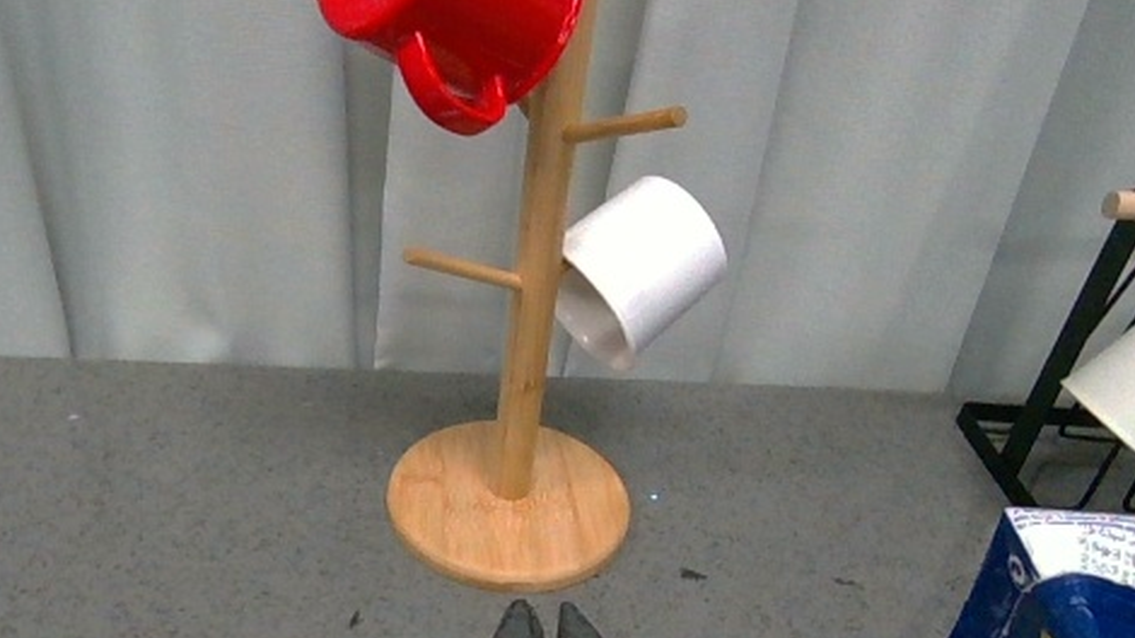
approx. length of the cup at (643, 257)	9.1 centimetres.
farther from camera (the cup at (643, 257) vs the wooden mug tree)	The wooden mug tree.
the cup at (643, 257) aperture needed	6.4 centimetres.
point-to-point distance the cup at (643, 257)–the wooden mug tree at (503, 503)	15.0 centimetres.
